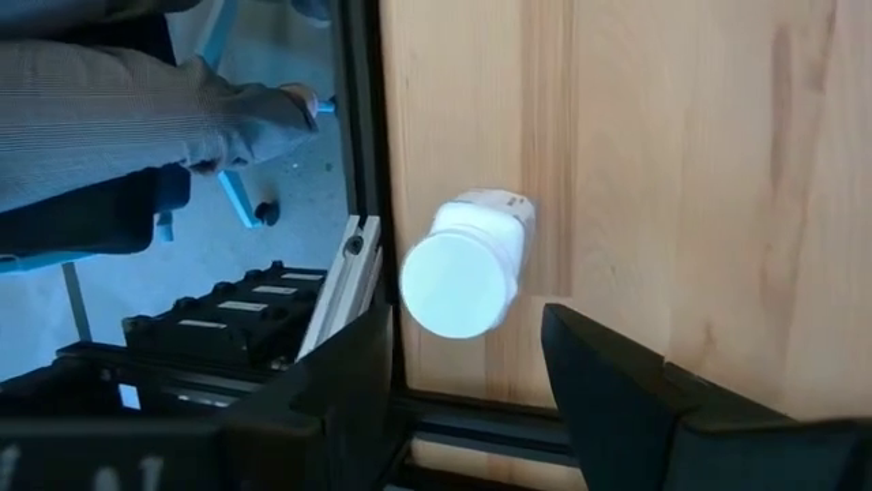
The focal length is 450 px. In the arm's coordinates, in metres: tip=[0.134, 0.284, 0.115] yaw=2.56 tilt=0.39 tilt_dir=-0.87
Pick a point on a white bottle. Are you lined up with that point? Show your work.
White bottle: at (465, 261)
Spot straight below the gripper: (519, 267)
Offset right in the picture ≈ -0.017 m
Offset up in the picture ≈ 0.003 m
Picture right, in the arm's axes = (cos(yaw), sin(yaw)) = (cos(2.56), sin(2.56)) = (-0.836, 0.549)
Picture up, in the arm's axes = (-sin(yaw), cos(yaw)) = (-0.549, -0.836)
Move = offset right · picture right + offset up · picture up = -0.017 · (-0.836, 0.549) + 0.003 · (-0.549, -0.836) = (0.013, -0.012) m
Target = tip + move = (0.134, 0.284) + (0.013, -0.012) = (0.147, 0.272) m
Length of the move = √(0.013² + (-0.012)²) = 0.018 m
Lined up (within 0.02 m)? 0.018 < 0.02, so yes
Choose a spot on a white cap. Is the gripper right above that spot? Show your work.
White cap: at (458, 287)
Spot straight below the gripper: (519, 267)
Offset right in the picture ≈ -0.019 m
Offset up in the picture ≈ -0.007 m
Picture right, in the arm's axes = (cos(yaw), sin(yaw)) = (cos(2.56), sin(2.56)) = (-0.836, 0.549)
Picture up, in the arm's axes = (-sin(yaw), cos(yaw)) = (-0.549, -0.836)
Move = offset right · picture right + offset up · picture up = -0.019 · (-0.836, 0.549) + (-0.007) · (-0.549, -0.836) = (0.020, -0.005) m
Target = tip + move = (0.134, 0.284) + (0.020, -0.005) = (0.154, 0.279) m
Length of the move = √(0.020² + (-0.005)²) = 0.021 m
Lined up (within 0.02 m)? 0.021 ≥ 0.02, so no
